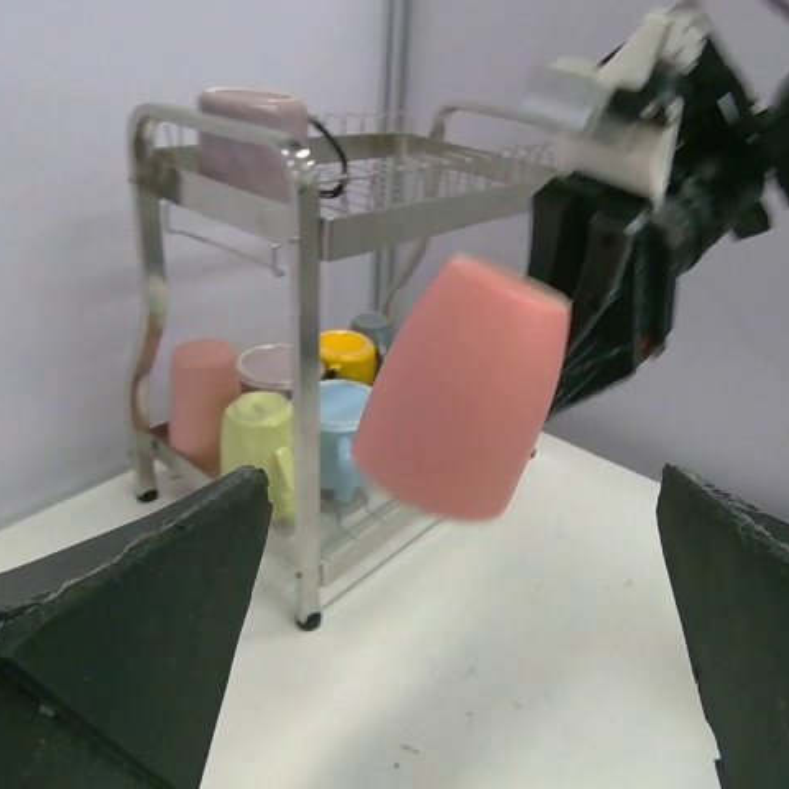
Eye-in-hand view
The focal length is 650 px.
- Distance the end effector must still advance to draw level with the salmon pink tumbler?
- 3.5 in.
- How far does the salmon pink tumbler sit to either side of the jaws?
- Left: 0.1 in.
